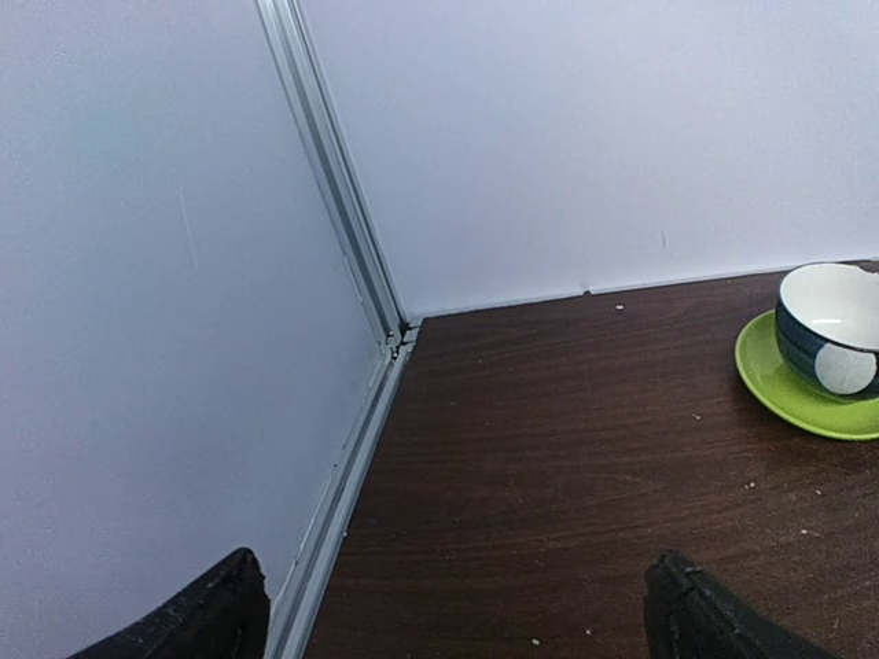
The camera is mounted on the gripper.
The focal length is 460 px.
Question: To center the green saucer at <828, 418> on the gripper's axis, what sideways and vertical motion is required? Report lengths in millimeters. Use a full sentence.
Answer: The alignment correction needed for the green saucer at <828, 418> in the tool frame is 247 millimeters to the right and 54 millimeters down.

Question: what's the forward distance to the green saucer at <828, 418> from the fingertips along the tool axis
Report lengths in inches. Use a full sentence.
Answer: Only counting the approach direction, the green saucer at <828, 418> is forward of the fingertip plane by 5.1 inches.

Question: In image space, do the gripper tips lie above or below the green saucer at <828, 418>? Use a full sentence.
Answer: In the picture, the gripper tips are below the green saucer at <828, 418>.

